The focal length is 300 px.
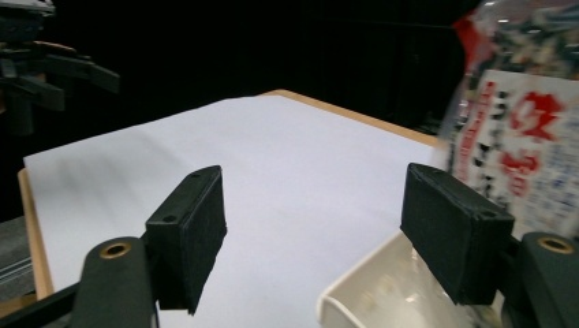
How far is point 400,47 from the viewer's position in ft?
5.01

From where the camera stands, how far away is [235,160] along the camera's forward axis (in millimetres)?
463

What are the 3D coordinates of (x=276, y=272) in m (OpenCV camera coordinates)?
(-0.012, 0.103, 0.282)

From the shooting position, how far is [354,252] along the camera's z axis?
0.30 metres

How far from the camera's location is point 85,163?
47.3 centimetres

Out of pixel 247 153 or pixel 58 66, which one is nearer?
pixel 58 66

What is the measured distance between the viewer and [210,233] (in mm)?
82

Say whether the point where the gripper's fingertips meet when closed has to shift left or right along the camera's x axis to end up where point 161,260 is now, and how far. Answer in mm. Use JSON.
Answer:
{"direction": "left", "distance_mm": 37}

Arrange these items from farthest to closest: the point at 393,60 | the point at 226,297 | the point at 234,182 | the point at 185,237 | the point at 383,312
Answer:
the point at 393,60, the point at 234,182, the point at 226,297, the point at 383,312, the point at 185,237

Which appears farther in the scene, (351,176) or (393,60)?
(393,60)

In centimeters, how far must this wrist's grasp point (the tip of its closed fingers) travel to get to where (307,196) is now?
27.1

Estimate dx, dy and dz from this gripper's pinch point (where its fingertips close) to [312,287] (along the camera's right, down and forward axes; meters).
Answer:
(0.012, 0.104, 0.154)

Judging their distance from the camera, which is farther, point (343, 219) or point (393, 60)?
point (393, 60)

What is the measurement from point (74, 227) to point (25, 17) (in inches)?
9.56

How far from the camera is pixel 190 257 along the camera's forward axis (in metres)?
0.07

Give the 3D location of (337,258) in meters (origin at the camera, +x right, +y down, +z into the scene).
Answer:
(0.048, 0.094, 0.293)

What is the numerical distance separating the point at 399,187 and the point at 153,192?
1.080 ft

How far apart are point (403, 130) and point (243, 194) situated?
1.080 ft

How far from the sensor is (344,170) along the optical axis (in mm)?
431

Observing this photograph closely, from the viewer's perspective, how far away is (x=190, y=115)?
63.0 centimetres

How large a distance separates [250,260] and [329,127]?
32.8 cm

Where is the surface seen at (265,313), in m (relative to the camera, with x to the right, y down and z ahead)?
(-0.020, 0.125, 0.247)

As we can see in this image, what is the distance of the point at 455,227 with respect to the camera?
0.238 ft

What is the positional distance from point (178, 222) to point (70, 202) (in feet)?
1.38

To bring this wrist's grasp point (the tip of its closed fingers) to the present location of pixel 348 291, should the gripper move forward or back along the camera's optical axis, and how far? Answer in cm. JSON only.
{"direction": "forward", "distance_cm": 10.7}

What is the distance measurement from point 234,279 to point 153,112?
3.660 feet

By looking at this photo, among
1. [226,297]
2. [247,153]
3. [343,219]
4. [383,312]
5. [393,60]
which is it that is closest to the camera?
[383,312]
